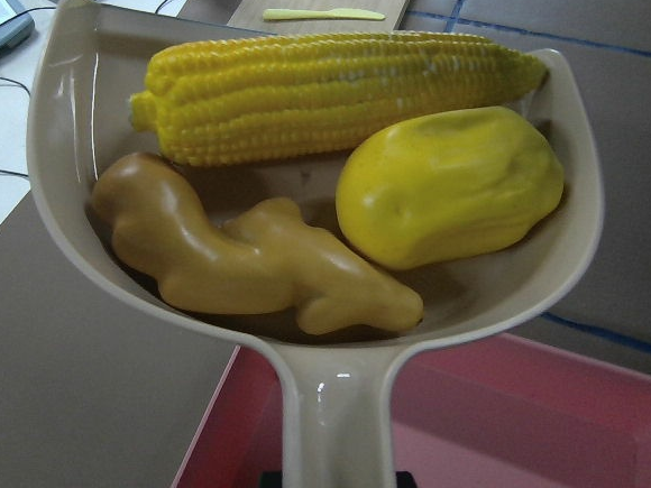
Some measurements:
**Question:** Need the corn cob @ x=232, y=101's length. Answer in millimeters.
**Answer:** 174 mm

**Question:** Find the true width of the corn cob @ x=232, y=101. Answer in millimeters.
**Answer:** 45 mm

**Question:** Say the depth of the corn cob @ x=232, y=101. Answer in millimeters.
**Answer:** 196 mm

